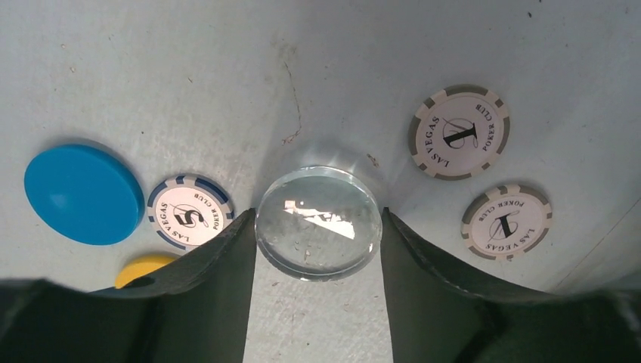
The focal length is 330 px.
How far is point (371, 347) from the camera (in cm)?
19.1
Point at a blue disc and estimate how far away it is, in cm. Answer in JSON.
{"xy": [83, 190], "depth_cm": 14.4}
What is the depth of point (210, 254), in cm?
9.4
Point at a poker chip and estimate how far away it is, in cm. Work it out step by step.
Location: (459, 128)
Edges: (421, 169), (496, 95)
Apparent span = sqrt((496 - 421)**2 + (169 - 95)**2) = 105 px
Physical span ~ 4.0 cm
Depth = focal length * physical span / apparent span = 330 * 4.0 / 105 = 12.6 cm
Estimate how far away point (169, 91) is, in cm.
12.8
